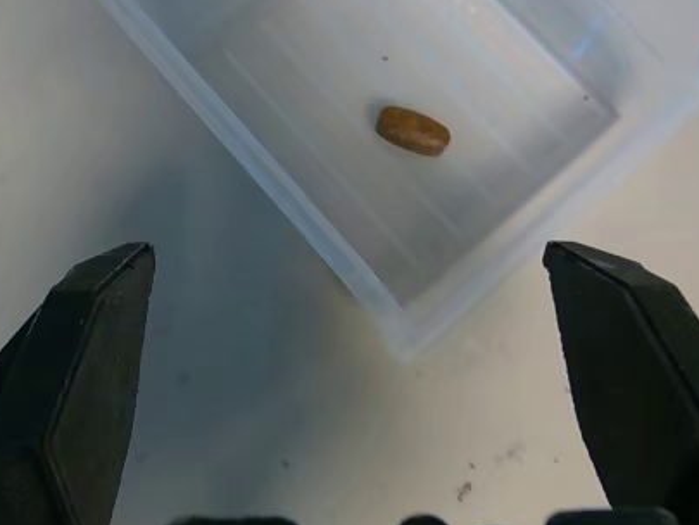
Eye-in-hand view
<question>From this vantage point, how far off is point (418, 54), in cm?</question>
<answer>~19.0 cm.</answer>
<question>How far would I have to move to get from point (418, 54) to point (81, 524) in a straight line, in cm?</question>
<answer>~14.9 cm.</answer>
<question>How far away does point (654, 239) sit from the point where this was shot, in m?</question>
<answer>~0.186 m.</answer>
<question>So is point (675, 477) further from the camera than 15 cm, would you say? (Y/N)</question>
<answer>N.</answer>
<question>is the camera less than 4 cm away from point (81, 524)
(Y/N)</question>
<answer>N.</answer>
